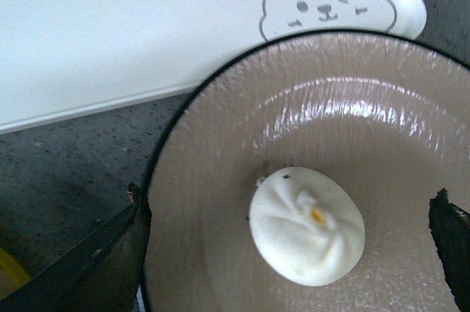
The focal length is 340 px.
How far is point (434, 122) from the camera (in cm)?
19.1
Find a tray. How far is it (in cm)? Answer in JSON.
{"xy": [155, 25], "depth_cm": 25.2}
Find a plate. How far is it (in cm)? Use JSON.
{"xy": [383, 100], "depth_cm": 19.5}
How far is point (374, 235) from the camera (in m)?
0.178
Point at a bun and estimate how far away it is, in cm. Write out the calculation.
Pixel: (307, 225)
Edges: (277, 171), (335, 280)
Apparent size = √((335 - 277)² + (280 - 171)²) = 123 px
Physical size ≈ 5.8 cm
Depth = focal length · physical size / apparent size = 340 · 5.8 / 123 = 16.0 cm
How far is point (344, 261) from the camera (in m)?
0.155
